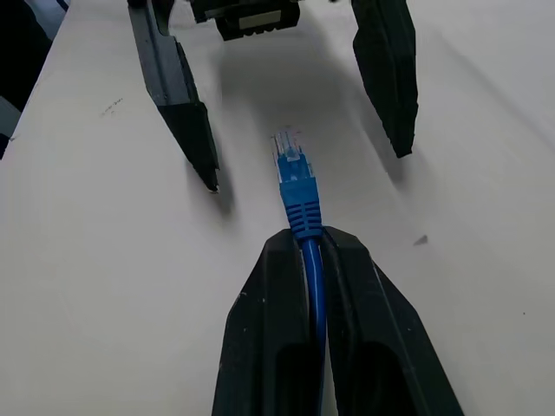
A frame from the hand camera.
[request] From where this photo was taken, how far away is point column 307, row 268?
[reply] Roughly 0.088 m.
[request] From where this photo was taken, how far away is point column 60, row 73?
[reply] Roughly 0.185 m.
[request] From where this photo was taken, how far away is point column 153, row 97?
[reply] Roughly 0.109 m.
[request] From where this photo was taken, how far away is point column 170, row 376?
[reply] Roughly 0.098 m.
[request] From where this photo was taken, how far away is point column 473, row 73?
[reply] Roughly 0.182 m.
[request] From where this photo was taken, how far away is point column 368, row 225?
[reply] Roughly 0.128 m.
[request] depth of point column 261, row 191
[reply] Roughly 0.136 m.
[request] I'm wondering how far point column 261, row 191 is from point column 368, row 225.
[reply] Roughly 0.043 m.
